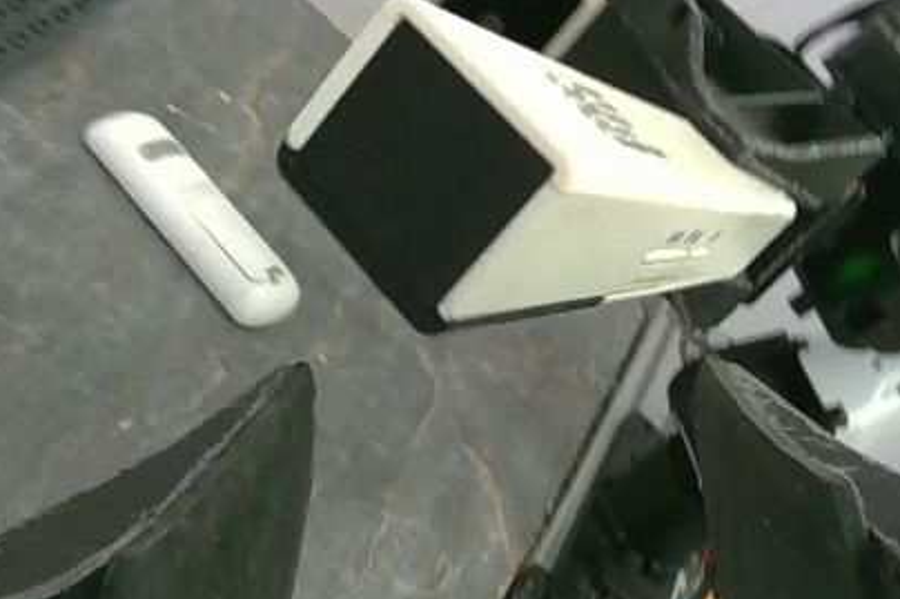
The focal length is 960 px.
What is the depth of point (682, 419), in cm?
50.4
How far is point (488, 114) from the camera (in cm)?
9.5
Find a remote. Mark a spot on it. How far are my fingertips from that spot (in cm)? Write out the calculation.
Where the fingertips would meet: pixel (506, 392), depth ~ 14.9 cm
Remote: pixel (134, 148), depth ~ 50.5 cm
Forward = object depth - fingertip depth = 50.5 - 14.9 = 35.6 cm
Right of the fingertips ~ -20.1 cm
Down from the fingertips ~ -8.2 cm
Straight-line distance = sqrt(forward**2 + right**2 + down**2) = sqrt(35.6**2 + (-20.1)**2 + (-8.2)**2) = 41.7 cm
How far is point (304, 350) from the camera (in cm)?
51.2
